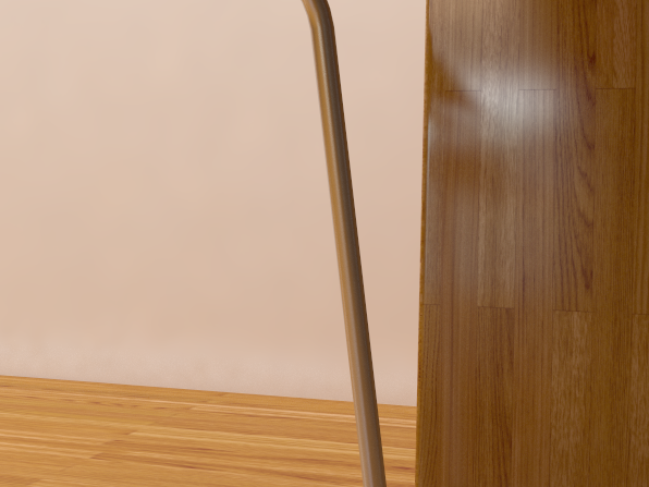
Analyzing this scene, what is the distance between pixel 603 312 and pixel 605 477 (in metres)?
0.10

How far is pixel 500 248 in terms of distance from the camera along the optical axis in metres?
0.63

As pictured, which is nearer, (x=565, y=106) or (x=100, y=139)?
(x=565, y=106)

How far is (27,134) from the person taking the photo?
1.39m

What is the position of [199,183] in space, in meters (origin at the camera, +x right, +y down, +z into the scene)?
(-0.17, -0.08, 1.32)

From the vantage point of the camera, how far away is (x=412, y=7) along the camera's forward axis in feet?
4.05

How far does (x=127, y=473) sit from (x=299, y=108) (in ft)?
1.91

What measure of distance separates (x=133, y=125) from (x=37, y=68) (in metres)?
0.18

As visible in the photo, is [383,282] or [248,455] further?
[383,282]

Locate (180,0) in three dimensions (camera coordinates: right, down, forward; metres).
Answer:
(-0.20, -0.34, 1.32)

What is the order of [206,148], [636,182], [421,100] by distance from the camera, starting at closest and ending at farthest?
1. [636,182]
2. [421,100]
3. [206,148]

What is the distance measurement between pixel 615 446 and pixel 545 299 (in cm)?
10

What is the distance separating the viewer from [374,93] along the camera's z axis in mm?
1250

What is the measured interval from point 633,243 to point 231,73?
798 millimetres

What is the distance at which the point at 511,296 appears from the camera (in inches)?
24.9

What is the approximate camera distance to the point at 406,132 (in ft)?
4.06

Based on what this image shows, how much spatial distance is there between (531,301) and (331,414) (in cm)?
58

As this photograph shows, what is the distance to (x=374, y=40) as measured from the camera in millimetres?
1250

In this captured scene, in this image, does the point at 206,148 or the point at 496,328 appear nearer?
the point at 496,328

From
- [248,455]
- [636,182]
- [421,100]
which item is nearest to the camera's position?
[636,182]

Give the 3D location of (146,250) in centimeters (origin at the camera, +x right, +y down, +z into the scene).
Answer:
(-25, 1, 134)

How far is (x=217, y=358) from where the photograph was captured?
1309 millimetres

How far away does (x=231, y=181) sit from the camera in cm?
130
